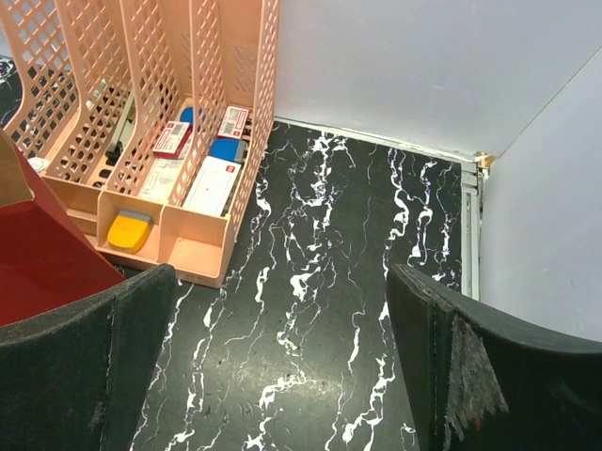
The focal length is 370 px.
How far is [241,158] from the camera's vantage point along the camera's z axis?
579mm

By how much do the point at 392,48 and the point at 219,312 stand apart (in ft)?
1.455

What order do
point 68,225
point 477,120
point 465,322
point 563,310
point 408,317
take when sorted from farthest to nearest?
1. point 477,120
2. point 563,310
3. point 68,225
4. point 408,317
5. point 465,322

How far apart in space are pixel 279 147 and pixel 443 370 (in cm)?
56.7

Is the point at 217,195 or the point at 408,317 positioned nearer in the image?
the point at 408,317

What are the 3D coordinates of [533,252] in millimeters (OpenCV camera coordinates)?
(306, 31, 483)

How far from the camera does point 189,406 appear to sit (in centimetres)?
43.7

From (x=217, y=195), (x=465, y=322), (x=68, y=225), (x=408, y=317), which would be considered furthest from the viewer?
(x=217, y=195)

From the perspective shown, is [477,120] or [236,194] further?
[477,120]

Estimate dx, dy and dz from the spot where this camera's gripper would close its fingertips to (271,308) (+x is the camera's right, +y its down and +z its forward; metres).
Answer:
(-0.033, 0.091, 0.352)

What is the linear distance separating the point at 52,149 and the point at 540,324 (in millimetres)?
728

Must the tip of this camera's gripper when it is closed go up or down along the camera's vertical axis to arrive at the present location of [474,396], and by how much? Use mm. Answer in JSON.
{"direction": "down", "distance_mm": 20}

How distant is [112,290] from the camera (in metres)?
0.108

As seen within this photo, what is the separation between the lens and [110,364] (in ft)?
0.309

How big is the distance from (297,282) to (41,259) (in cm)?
30.7

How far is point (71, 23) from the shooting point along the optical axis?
1.560 feet

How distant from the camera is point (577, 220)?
0.426 meters

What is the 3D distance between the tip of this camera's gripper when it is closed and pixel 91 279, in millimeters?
296

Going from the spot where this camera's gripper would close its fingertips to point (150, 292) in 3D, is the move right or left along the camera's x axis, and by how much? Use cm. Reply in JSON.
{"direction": "left", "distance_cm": 4.2}

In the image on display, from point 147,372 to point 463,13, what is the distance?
54.0 cm

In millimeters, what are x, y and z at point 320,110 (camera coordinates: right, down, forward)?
(33, -209, 650)

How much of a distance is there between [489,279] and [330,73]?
0.403 metres

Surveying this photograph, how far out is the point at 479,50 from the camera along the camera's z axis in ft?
1.657

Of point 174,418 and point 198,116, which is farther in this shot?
point 198,116

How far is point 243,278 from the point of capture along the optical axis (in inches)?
20.36

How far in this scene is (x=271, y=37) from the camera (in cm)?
45.6

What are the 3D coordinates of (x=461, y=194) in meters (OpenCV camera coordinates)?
(0.271, -0.060, 0.627)
